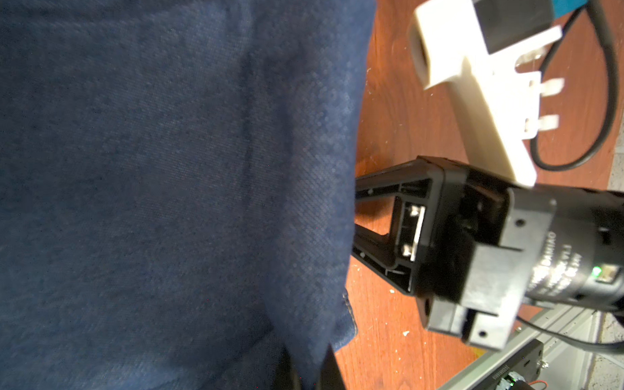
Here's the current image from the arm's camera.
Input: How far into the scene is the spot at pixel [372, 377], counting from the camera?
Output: 221 millimetres or so.
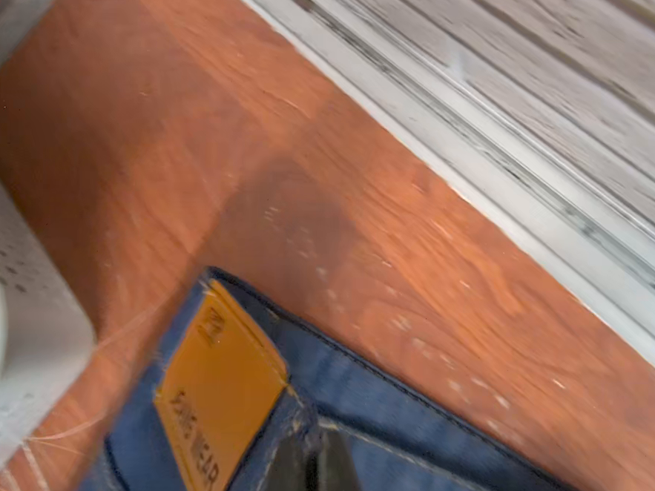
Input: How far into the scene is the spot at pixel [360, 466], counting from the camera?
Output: 234 millimetres or so.
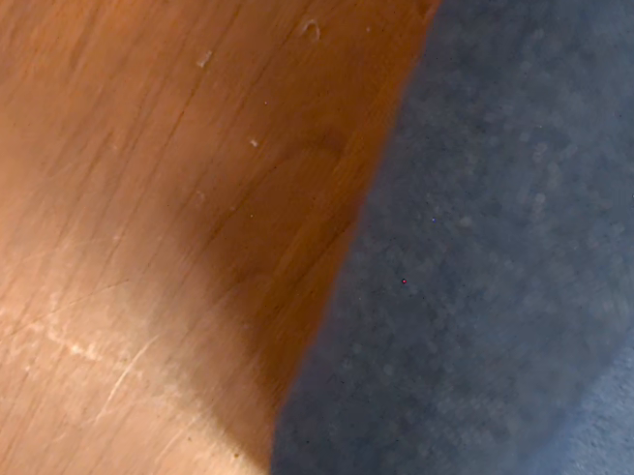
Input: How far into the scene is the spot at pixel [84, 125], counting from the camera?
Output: 160 millimetres or so.
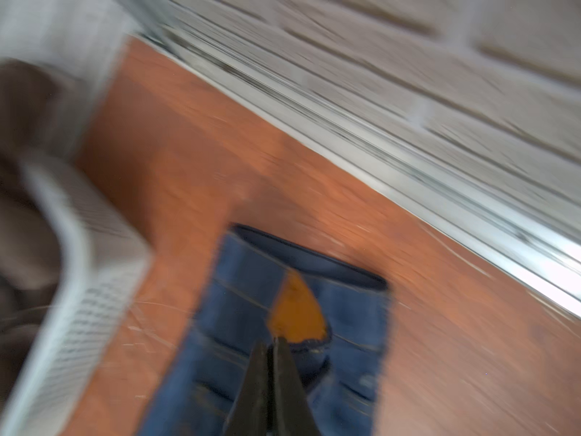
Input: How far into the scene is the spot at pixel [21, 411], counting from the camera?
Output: 182 millimetres or so.
